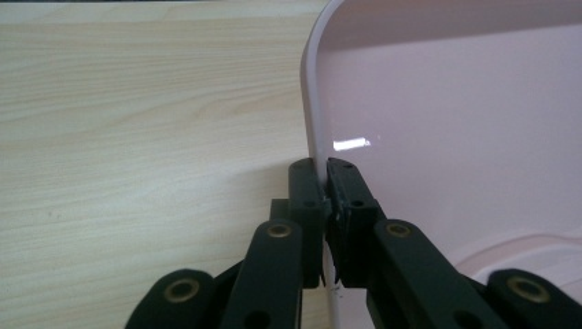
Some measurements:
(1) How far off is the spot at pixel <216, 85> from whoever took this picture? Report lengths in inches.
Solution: ~10.5 in
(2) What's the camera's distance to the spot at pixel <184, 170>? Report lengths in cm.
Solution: ~24.8 cm
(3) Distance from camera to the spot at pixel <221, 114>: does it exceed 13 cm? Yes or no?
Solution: Yes
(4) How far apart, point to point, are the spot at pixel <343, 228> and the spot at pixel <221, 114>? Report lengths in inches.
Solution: ~8.1 in
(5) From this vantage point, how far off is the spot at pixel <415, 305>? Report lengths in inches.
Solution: ~2.1 in
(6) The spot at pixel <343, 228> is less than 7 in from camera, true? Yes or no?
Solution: Yes
